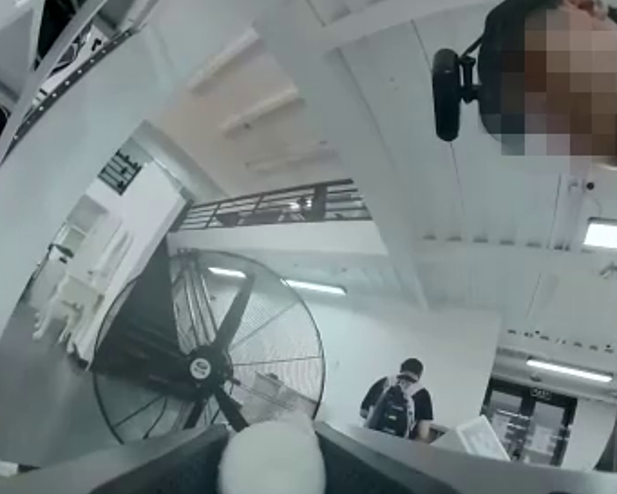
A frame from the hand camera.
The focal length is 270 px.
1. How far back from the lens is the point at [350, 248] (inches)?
about 115.2 in
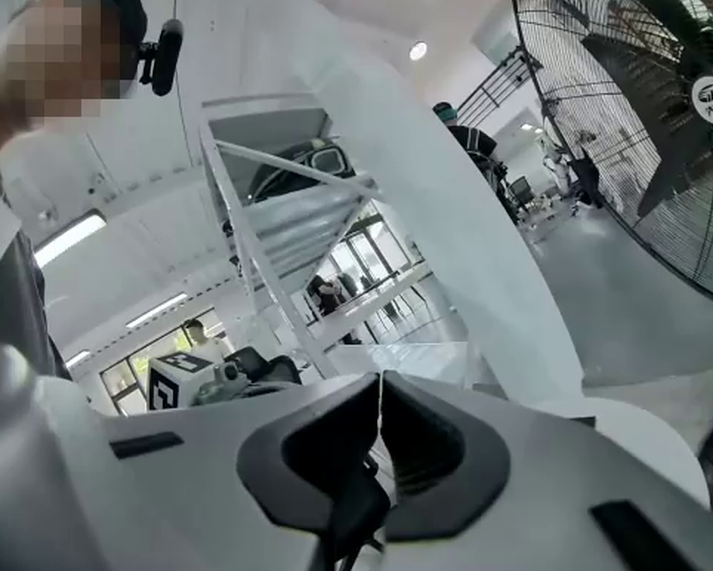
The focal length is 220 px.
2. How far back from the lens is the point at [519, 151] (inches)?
about 146.3 in
